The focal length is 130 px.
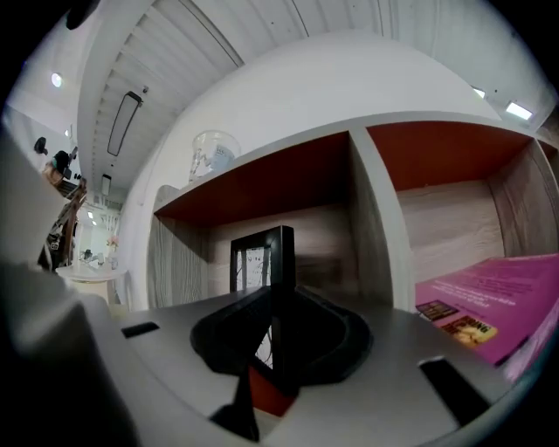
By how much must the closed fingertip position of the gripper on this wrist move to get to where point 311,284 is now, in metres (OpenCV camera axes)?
(0.052, 0.037, 0.077)

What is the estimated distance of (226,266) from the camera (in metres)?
0.258

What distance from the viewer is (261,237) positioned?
0.392 ft

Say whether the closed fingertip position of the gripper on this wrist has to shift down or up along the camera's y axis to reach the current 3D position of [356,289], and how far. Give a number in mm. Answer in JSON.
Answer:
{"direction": "down", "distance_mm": 37}

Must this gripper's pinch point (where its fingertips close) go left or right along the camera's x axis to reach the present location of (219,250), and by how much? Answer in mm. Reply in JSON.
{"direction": "left", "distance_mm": 130}

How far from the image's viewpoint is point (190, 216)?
0.217 meters

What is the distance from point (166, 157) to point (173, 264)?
0.947 m

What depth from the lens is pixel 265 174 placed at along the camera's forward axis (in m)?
0.116

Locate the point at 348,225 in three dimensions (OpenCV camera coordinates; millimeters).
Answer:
(96, 3, 179)

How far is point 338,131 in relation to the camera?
7.1cm

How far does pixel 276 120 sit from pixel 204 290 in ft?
1.491

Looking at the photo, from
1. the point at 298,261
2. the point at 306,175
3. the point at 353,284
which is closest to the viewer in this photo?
the point at 306,175

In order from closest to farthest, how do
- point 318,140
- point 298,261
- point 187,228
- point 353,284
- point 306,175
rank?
point 318,140
point 306,175
point 353,284
point 298,261
point 187,228

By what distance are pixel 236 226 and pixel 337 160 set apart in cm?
22.3

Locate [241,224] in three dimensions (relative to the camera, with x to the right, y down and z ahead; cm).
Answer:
(-7.9, 0.3, 25.7)

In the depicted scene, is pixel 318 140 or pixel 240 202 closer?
pixel 318 140

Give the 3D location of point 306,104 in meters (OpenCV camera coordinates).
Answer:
(0.063, -0.302, 0.264)

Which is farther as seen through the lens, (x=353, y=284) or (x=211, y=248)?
(x=211, y=248)

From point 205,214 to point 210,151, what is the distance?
10.5 cm

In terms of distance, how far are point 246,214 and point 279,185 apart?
4.09 inches

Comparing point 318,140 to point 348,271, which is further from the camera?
point 348,271

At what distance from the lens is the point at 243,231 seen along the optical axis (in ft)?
0.830

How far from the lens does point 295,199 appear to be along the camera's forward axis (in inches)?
6.70

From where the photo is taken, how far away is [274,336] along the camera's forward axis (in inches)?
3.77

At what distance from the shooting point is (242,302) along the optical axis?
6.9 centimetres

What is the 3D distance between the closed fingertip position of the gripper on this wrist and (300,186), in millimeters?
102

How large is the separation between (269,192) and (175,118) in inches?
83.36
